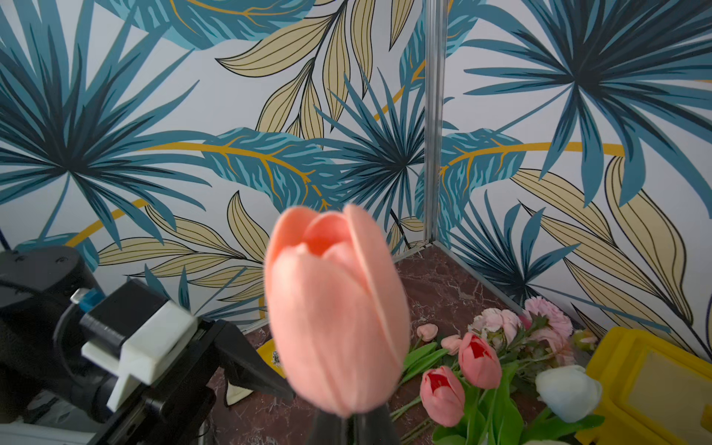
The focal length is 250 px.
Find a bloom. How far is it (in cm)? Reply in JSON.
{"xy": [537, 306], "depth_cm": 44.9}
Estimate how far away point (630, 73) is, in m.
0.340
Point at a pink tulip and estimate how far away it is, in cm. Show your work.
Position in the image: (441, 386)
Edges: (422, 403), (464, 392)
Span in pixels = √((464 − 422)² + (403 − 392)²) = 43 px
Physical span ≈ 3.6 cm
Distance = focal length × physical span / span in pixels = 250 × 3.6 / 43 = 20.9 cm
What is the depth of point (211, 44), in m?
0.435
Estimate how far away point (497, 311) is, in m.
0.489
